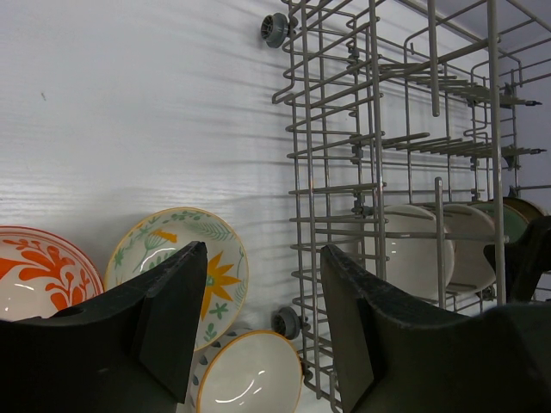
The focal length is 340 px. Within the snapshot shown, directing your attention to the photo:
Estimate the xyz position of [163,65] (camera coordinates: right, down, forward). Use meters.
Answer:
(-0.111, -0.140, 0.322)

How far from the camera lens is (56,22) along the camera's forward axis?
0.901 ft

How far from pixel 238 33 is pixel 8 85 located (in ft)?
0.724

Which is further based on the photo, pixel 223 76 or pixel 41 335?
pixel 223 76

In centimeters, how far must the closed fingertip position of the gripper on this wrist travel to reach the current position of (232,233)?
15.8

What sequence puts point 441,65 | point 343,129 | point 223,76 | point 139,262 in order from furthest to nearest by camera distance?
point 441,65 → point 343,129 → point 223,76 → point 139,262

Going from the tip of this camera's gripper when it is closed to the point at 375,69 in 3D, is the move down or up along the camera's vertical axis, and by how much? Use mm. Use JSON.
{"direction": "up", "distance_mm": 127}

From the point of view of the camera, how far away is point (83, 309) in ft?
0.251

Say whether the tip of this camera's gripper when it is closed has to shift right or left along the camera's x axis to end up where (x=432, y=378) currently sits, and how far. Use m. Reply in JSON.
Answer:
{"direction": "right", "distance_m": 0.029}

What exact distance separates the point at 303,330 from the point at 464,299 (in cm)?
36.9

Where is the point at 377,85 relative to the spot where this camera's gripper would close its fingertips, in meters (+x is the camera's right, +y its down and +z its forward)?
(0.082, -0.113, 0.108)

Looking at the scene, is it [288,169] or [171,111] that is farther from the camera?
[288,169]

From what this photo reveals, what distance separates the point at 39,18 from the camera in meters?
0.268

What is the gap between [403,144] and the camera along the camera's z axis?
489 millimetres

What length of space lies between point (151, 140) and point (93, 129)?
0.158 ft

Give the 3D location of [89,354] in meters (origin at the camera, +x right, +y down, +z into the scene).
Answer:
(-0.033, 0.025, 0.058)

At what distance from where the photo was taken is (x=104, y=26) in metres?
0.294

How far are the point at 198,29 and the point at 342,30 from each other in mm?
208

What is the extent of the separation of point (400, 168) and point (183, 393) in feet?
1.547

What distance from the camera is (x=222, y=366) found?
32.8 centimetres

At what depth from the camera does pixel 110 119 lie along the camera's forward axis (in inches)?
11.60

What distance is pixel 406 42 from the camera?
51.2cm

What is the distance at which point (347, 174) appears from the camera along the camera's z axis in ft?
1.488

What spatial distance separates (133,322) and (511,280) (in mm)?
353

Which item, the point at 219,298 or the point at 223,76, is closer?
the point at 219,298

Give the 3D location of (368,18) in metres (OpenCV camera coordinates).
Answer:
(0.130, -0.278, 0.481)

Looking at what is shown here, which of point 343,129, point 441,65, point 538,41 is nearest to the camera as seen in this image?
point 343,129
